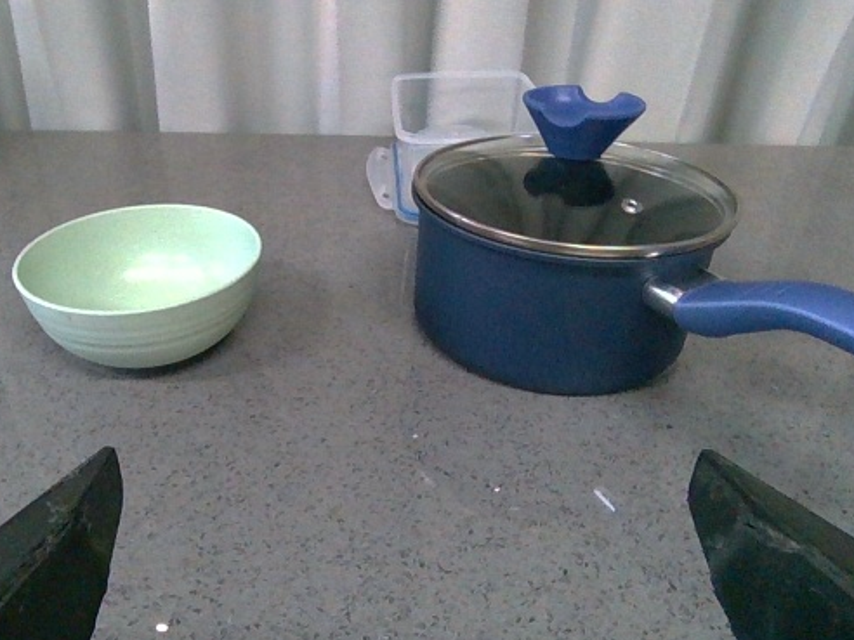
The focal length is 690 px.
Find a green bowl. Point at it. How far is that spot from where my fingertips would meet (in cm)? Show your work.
Where the fingertips would meet: at (390, 467), depth ≈ 10.0 cm
Green bowl: at (139, 285), depth ≈ 43.9 cm
Forward = object depth - fingertip depth = 43.9 - 10.0 = 33.9 cm
Right of the fingertips ≈ -13.2 cm
Down from the fingertips ≈ -4.0 cm
Total distance = sqrt(forward^2 + right^2 + down^2) = sqrt(33.9^2 + (-13.2)^2 + (-4.0)^2) = 36.6 cm
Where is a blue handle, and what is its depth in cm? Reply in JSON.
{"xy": [846, 320], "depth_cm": 25.3}
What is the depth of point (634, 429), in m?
0.345
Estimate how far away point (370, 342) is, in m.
0.410
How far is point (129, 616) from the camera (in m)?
0.253
